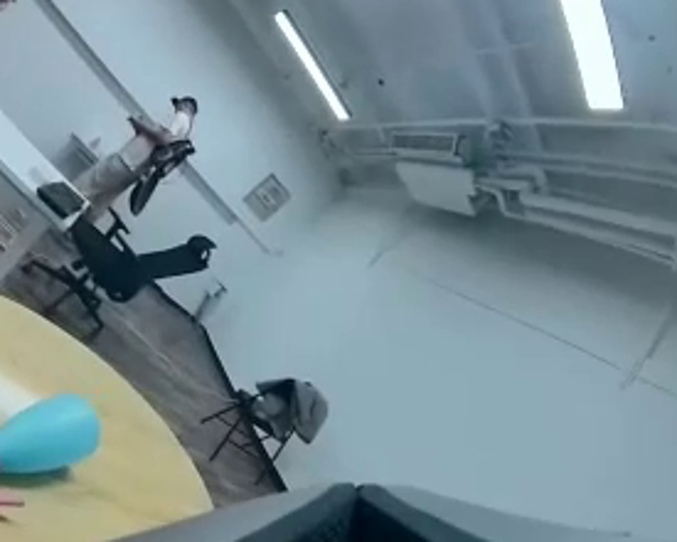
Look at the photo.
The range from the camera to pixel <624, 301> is 2.40 m.
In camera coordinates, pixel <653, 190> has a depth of 2.55 m.
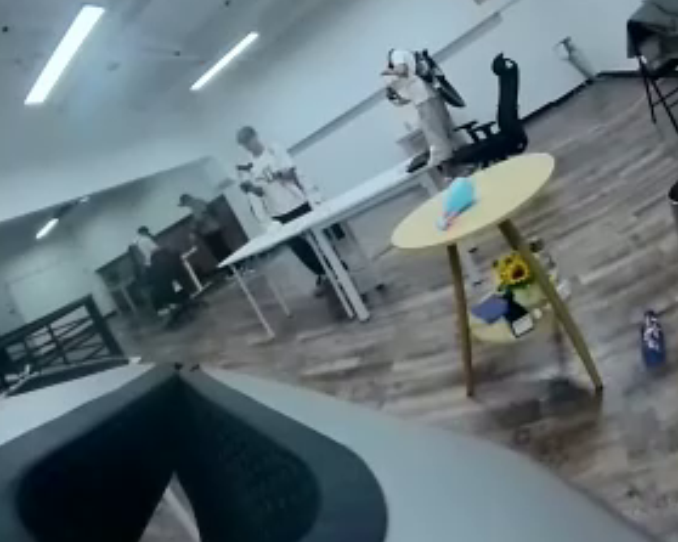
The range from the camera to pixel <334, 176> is 6.74 m.
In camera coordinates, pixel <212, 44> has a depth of 4.85 m.
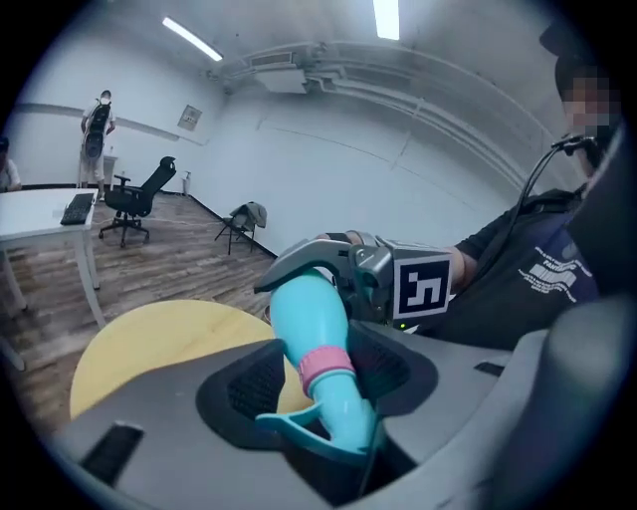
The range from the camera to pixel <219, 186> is 3.21 m.
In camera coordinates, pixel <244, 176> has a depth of 2.93 m.
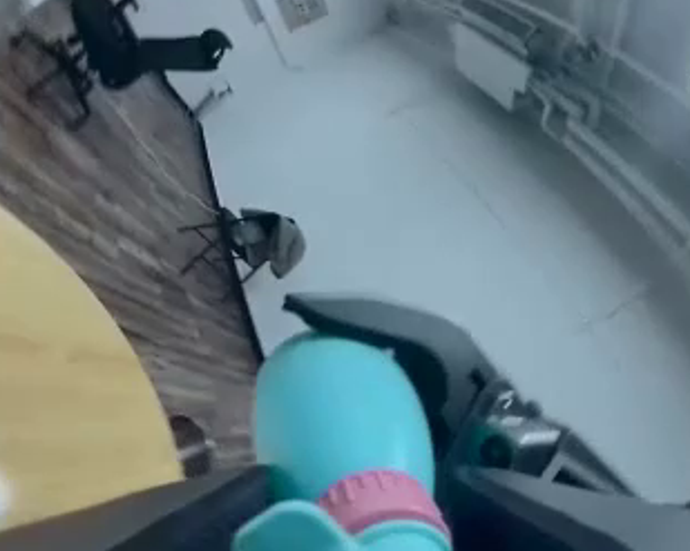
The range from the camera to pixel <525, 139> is 2.99 m.
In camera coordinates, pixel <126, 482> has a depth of 0.36 m.
